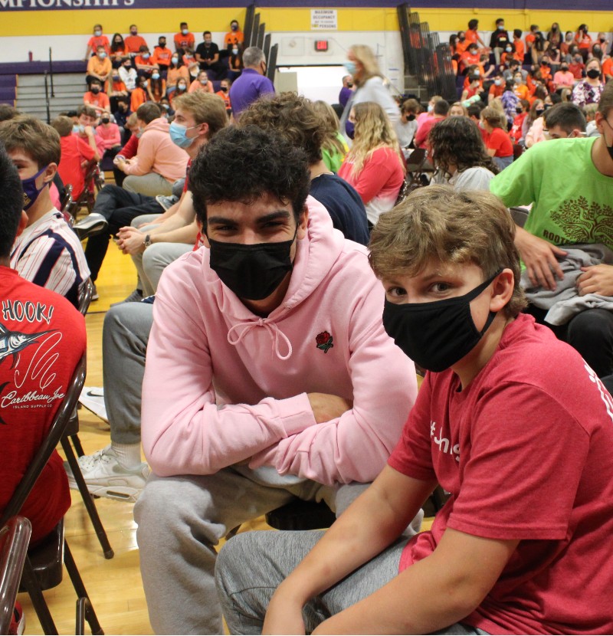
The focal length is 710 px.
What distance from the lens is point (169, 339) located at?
168 cm

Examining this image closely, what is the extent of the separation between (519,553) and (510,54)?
20.2 meters

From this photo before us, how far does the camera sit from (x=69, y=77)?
1673cm

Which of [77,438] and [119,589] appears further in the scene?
[77,438]

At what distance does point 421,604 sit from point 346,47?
64.6ft

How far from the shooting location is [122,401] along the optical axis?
2594mm

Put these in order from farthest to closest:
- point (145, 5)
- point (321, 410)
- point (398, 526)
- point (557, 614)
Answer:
1. point (145, 5)
2. point (321, 410)
3. point (398, 526)
4. point (557, 614)

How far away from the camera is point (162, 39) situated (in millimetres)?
17109

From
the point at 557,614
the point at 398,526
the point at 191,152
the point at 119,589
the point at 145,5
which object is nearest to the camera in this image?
the point at 557,614

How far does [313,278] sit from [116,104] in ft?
49.3

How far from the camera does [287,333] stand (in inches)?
65.2

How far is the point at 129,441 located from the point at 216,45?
16224 millimetres

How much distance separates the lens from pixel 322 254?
1650 mm

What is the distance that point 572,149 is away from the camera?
2.32 meters

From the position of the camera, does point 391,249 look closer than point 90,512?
Yes

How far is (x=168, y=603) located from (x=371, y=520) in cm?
52

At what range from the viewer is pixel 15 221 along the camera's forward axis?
1.51 meters

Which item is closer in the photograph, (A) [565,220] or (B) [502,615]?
(B) [502,615]

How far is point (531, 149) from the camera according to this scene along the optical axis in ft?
7.81

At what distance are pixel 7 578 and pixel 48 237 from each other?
1.66 metres

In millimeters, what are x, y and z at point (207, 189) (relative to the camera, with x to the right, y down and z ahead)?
(-219, -284, 1564)

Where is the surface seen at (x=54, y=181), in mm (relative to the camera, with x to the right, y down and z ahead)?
(-1556, -838, 4363)

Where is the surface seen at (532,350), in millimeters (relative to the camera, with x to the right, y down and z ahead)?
(341, 49, 1068)
